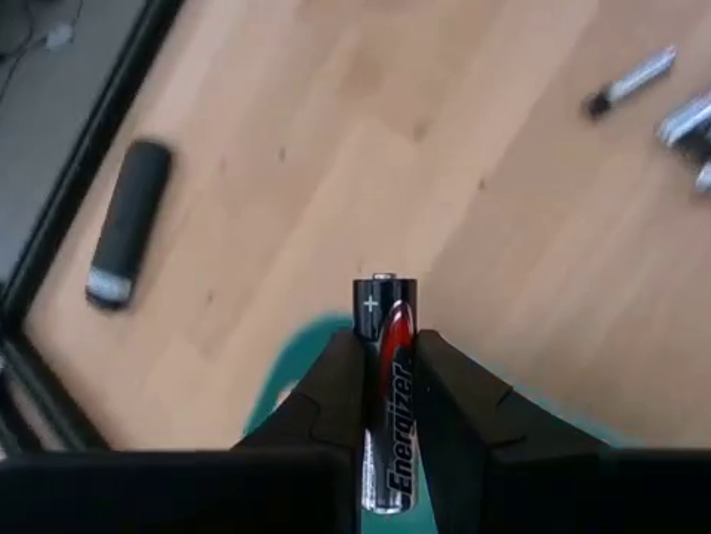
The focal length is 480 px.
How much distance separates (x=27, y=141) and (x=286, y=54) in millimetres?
2174

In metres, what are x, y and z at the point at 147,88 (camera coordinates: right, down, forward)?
(-0.178, -0.152, 0.404)

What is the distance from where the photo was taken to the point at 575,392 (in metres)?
0.24

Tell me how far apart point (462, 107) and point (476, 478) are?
0.26 metres

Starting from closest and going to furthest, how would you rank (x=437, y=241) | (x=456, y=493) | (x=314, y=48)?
(x=456, y=493), (x=437, y=241), (x=314, y=48)

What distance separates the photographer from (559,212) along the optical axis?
254 millimetres

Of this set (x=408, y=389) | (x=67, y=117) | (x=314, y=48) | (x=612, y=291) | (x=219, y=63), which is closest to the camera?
(x=408, y=389)

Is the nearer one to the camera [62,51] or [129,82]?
[129,82]

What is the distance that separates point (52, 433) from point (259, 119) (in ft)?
0.99

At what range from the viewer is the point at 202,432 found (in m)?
0.33

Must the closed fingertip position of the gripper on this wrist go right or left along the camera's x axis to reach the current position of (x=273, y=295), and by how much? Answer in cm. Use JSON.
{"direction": "left", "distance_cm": 6.2}

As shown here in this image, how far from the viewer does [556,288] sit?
24.9 centimetres

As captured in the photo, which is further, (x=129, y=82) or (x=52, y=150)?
(x=52, y=150)

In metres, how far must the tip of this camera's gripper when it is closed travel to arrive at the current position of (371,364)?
0.01

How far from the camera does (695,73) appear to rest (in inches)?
9.31

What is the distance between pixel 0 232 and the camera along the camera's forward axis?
1.99 m

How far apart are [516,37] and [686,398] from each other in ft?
0.68

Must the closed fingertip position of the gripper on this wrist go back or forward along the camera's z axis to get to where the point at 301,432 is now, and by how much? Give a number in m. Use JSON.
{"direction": "back", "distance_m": 0.048}

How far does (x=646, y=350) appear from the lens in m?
0.23

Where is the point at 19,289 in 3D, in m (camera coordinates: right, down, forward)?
(-0.305, 0.021, 0.424)

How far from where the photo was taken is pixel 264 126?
0.34 meters

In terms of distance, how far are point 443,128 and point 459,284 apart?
93 mm

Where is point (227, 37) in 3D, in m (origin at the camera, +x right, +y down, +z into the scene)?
(-0.100, -0.178, 0.372)

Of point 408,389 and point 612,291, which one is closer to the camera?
point 408,389

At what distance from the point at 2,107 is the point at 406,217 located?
255.4 cm

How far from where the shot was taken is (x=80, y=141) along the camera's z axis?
1.339 ft

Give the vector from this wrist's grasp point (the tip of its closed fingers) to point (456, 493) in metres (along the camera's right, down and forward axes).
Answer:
(0.008, 0.013, -0.039)
